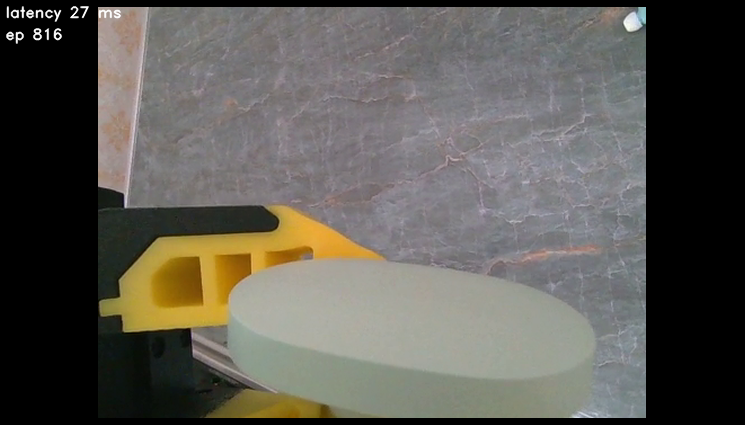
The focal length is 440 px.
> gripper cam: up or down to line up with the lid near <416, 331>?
up
